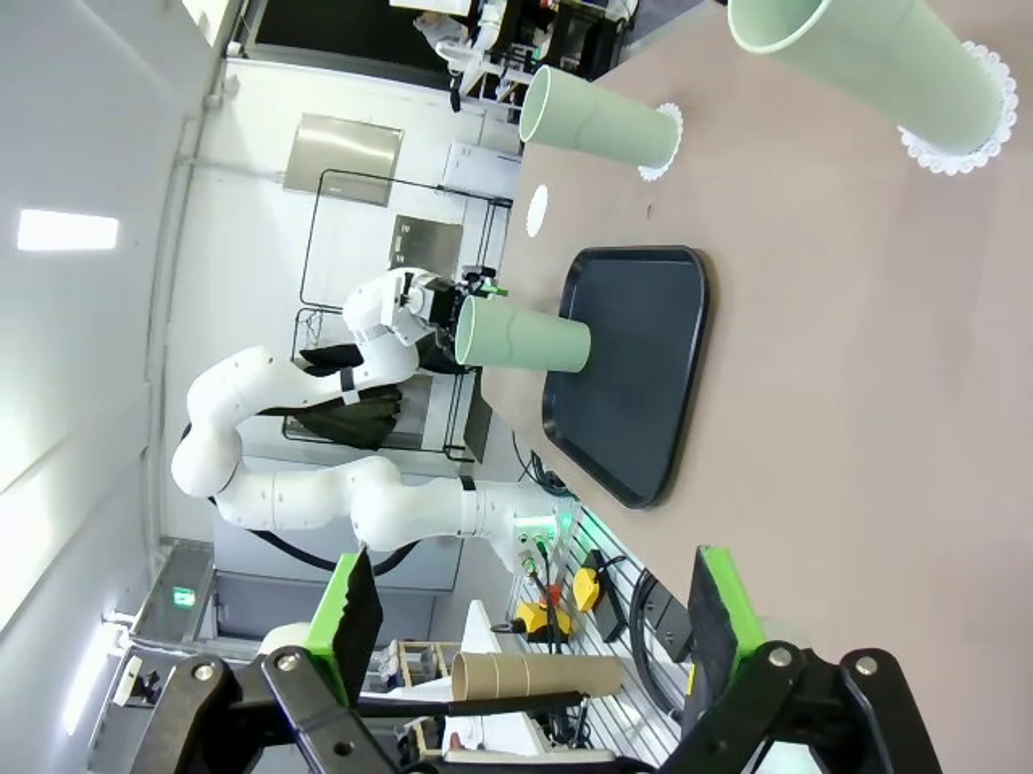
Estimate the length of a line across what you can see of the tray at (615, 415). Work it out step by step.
Physical size: about 26.7 cm
Edge pixels: (601, 483), (646, 247)
Size in pixels = sqrt((646 - 601)^2 + (483 - 247)^2) = 240 px
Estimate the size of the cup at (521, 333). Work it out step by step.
Physical size: about 16.8 cm
Edge pixels: (458, 329), (590, 338)
Size in pixels = sqrt((590 - 458)^2 + (338 - 329)^2) = 132 px
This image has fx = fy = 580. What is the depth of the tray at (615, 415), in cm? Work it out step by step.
Depth = focal length * physical size / size in pixels = 580 * 26.7 / 240 = 64.5 cm
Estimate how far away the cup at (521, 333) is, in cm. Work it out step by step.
Depth = focal length * physical size / size in pixels = 580 * 16.8 / 132 = 73.8 cm
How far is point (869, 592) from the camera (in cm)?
30.5
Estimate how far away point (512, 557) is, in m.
1.092
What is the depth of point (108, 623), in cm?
305.1
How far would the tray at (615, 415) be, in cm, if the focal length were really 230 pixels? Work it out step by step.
Depth = focal length * physical size / size in pixels = 230 * 26.7 / 240 = 25.6 cm
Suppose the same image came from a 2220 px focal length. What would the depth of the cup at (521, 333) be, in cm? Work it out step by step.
Depth = focal length * physical size / size in pixels = 2220 * 16.8 / 132 = 282.5 cm
